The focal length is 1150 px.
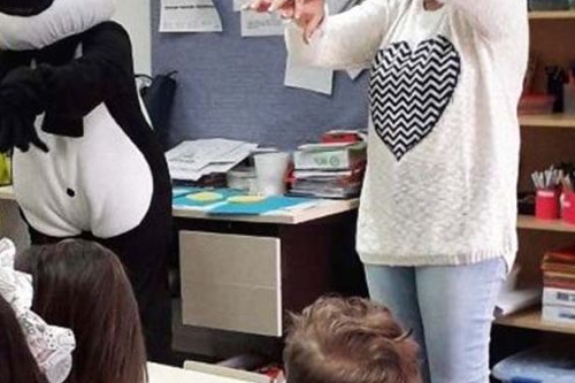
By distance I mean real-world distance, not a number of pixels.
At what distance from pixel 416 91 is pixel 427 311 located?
394 mm

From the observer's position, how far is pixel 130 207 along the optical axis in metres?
2.95

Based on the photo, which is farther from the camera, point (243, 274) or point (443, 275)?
point (243, 274)

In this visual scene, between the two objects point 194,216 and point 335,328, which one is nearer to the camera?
point 335,328

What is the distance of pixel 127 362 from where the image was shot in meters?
1.56

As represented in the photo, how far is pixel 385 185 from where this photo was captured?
7.03 ft

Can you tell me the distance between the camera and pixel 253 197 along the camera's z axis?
11.3 ft

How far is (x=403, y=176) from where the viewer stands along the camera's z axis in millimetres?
2113

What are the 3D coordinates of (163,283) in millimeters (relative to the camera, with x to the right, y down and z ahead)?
(-329, 245, 3063)

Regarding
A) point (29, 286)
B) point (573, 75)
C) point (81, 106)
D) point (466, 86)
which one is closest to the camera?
point (29, 286)

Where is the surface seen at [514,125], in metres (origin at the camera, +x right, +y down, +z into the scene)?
(0.42, -0.12, 2.14)

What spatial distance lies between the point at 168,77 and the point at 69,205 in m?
1.11

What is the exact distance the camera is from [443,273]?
207cm

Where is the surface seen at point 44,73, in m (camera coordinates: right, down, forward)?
(-0.59, -0.29, 2.75)

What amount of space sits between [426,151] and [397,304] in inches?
11.7

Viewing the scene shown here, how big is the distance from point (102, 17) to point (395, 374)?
71.2 inches

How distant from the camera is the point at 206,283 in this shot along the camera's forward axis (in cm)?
333

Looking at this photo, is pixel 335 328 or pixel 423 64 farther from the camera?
pixel 423 64

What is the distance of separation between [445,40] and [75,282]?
0.86m

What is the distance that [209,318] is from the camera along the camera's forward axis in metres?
3.34

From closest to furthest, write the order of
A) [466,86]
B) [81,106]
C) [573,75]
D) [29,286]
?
[29,286] < [466,86] < [81,106] < [573,75]

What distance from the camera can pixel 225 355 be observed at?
13.0ft

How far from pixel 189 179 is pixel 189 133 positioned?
36 centimetres
